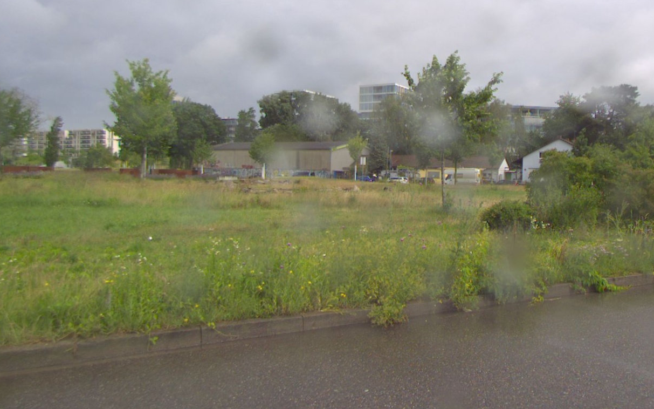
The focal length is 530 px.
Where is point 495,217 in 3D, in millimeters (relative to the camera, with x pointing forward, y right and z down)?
(11921, 3900, 291)

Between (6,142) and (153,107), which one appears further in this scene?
(6,142)

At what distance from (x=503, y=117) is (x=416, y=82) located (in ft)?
10.2

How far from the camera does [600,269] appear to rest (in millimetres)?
7804

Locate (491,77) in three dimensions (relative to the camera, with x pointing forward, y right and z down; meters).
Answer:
(17.92, 5.78, -4.27)

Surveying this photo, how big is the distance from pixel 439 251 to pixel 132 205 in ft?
41.1

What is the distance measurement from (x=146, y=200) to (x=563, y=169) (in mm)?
13264

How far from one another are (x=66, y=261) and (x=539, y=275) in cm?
621

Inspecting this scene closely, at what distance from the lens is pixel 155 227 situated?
1200 centimetres

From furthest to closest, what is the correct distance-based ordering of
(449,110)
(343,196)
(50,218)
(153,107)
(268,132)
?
1. (268,132)
2. (153,107)
3. (343,196)
4. (449,110)
5. (50,218)

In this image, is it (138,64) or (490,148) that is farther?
(490,148)

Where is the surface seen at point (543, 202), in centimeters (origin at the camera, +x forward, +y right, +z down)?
(1181, 501, -4)

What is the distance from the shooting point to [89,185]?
1969cm

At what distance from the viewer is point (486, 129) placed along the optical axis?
17.9m

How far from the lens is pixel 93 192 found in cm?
1813

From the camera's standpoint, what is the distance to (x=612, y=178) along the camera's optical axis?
14364mm

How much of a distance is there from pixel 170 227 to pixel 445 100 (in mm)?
9964

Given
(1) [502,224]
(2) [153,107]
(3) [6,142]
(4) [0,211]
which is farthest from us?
(3) [6,142]

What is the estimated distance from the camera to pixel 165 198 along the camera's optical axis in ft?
61.1

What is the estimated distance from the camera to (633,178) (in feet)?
42.5

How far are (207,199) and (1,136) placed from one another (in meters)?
38.4

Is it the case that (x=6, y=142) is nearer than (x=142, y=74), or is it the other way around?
(x=142, y=74)

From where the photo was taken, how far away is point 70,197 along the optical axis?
58.0ft
